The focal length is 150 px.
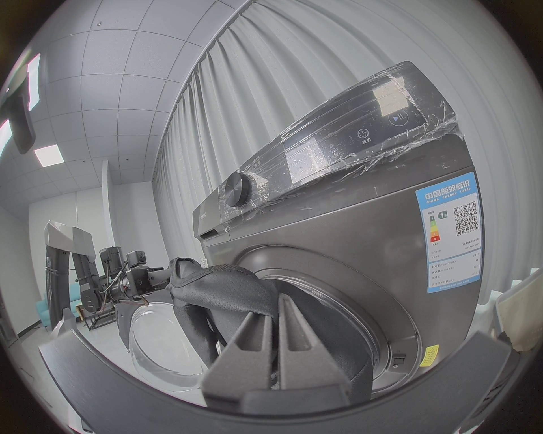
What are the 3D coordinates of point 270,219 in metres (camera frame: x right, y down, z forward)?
(-0.003, 0.005, 0.221)

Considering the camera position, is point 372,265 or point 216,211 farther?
point 216,211

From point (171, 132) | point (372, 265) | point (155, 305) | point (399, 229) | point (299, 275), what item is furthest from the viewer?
point (171, 132)

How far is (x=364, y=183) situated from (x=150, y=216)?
173.73 inches

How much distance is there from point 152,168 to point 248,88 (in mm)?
3546

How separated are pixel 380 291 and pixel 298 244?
0.398ft

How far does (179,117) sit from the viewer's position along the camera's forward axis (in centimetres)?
165.1

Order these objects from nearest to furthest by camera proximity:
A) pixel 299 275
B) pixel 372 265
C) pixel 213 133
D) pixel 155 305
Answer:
1. pixel 372 265
2. pixel 299 275
3. pixel 155 305
4. pixel 213 133

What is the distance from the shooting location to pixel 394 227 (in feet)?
0.391

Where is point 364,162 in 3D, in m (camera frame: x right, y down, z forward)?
(0.087, -0.051, 0.120)

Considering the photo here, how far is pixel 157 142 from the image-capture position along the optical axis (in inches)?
89.76

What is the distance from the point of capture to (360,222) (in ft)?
0.463

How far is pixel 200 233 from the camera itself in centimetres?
40.1

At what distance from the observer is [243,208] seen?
248 millimetres

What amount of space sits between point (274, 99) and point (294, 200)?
2.974 ft

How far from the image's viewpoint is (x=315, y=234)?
17.9 centimetres

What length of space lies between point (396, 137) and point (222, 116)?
1297mm

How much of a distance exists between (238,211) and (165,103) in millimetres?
2638

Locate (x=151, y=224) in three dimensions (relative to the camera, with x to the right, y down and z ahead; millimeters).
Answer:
(-3094, 202, 3087)

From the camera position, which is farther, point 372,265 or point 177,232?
point 177,232

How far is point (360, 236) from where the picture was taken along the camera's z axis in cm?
14.4

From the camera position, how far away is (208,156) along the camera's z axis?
3.941ft
